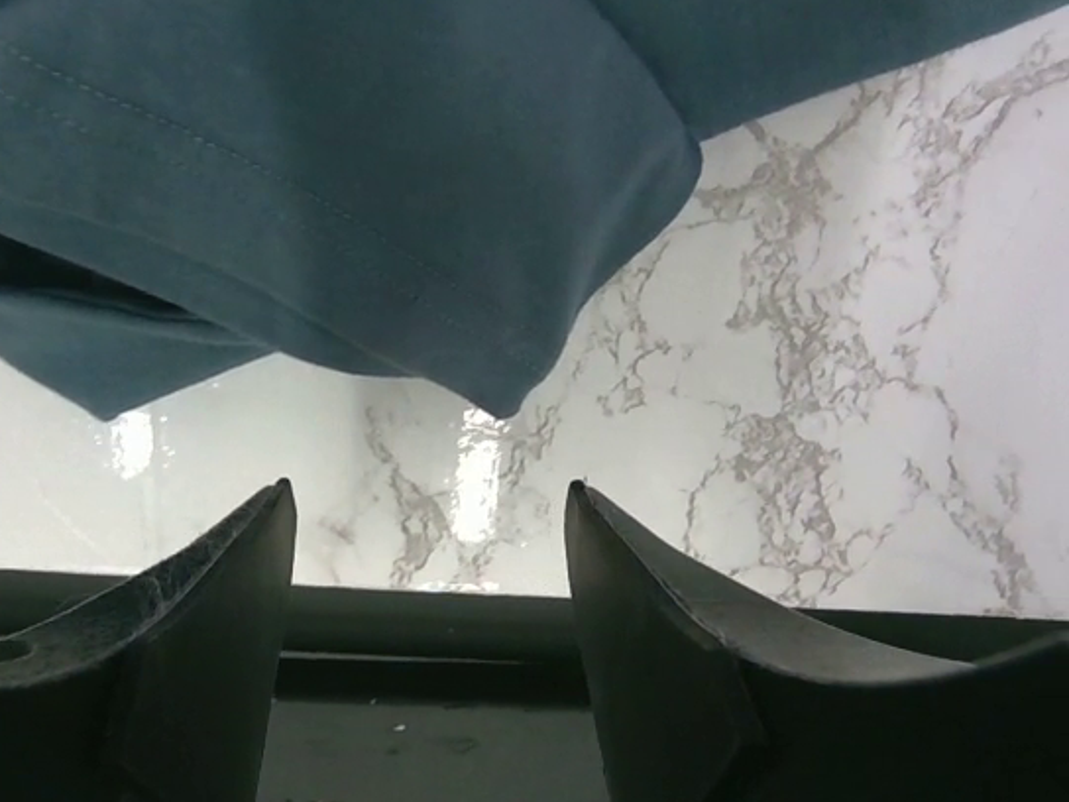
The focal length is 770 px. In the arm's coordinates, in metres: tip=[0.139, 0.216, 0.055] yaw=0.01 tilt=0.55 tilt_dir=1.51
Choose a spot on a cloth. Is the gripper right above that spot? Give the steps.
Cloth: at (164, 156)
Spot straight below the gripper: (422, 421)
Error right in the image ~ -0.040 m
Error up in the image ~ 0.065 m
Image right, in the arm's axes = (cos(yaw), sin(yaw)) = (cos(0.01), sin(0.01)) = (1.000, 0.010)
Image up, in the arm's axes = (-sin(yaw), cos(yaw)) = (-0.010, 1.000)
Move = error right * image right + error up * image up = -0.040 * (1.000, 0.010) + 0.065 * (-0.010, 1.000) = (-0.041, 0.065) m
Goal = tip + move = (0.139, 0.216) + (-0.041, 0.065) = (0.098, 0.281) m
Length of the move = sqrt((-0.041)**2 + 0.065**2) = 0.077 m
Lined up (within 0.02 m)? 0.077 >= 0.02, so no
